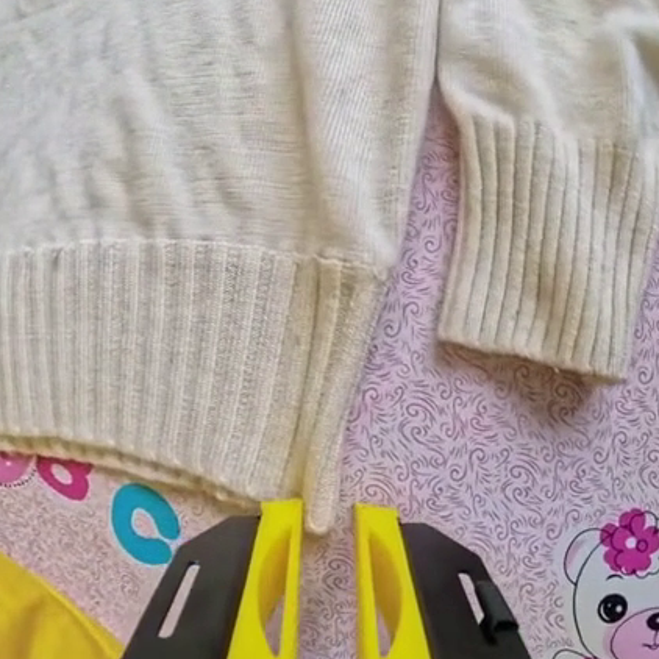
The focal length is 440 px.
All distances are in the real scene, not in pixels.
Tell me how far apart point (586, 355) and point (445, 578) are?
0.110m

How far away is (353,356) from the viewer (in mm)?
174

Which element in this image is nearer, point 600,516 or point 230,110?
point 600,516

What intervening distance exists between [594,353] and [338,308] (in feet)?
0.325

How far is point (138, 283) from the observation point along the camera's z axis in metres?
0.195

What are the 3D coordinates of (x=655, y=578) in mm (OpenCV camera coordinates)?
(152, 97, 144)

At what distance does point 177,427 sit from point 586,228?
0.188m

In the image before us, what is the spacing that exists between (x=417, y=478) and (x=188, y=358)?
0.111 metres

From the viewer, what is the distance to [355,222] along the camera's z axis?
180 millimetres

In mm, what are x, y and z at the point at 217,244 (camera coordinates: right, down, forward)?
(-46, -38, 189)

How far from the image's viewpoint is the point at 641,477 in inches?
5.99

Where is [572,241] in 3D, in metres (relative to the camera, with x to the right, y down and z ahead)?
(0.090, -0.039, 0.157)

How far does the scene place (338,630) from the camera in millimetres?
168

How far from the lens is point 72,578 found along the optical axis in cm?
20.5

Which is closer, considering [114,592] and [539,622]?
[539,622]

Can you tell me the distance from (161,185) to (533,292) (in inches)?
6.41

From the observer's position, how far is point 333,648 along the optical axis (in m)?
0.167

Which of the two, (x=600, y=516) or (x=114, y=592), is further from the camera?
(x=114, y=592)

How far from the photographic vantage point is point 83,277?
0.201 meters

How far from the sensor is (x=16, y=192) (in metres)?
0.219

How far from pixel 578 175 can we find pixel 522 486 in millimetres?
129
